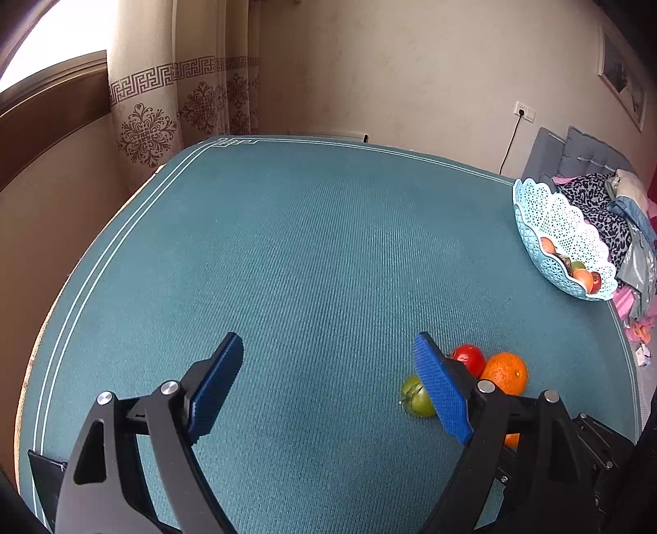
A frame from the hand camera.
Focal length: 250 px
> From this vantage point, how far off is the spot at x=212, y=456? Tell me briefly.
It's 109 mm away.
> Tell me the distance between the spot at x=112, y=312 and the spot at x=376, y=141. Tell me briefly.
Roughly 1419 mm.
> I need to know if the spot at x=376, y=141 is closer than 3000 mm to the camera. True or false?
true
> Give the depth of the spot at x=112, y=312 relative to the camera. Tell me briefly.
It's 158 mm away.
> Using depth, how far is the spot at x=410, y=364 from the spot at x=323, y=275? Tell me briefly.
About 100 mm apart.
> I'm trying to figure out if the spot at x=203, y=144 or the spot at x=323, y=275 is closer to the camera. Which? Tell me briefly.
Should be the spot at x=323, y=275.
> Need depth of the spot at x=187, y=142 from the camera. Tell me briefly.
About 538 mm from the camera.
